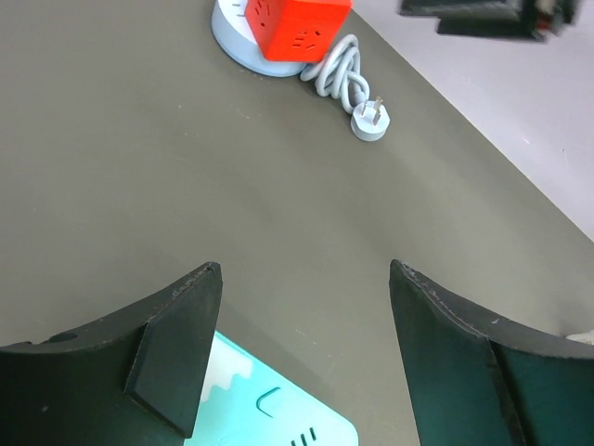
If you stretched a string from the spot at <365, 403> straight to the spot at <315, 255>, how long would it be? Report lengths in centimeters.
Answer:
11.2
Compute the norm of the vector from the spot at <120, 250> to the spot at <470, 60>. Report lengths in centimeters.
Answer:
46.5
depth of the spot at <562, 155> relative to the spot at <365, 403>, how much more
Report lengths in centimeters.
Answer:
22.0
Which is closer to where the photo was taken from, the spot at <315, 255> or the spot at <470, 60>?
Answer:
spot at <315, 255>
